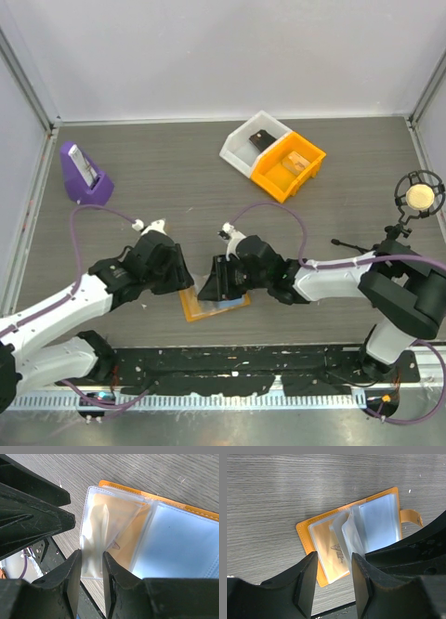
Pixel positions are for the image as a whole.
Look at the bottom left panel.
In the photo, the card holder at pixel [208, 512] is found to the right of the gripper.
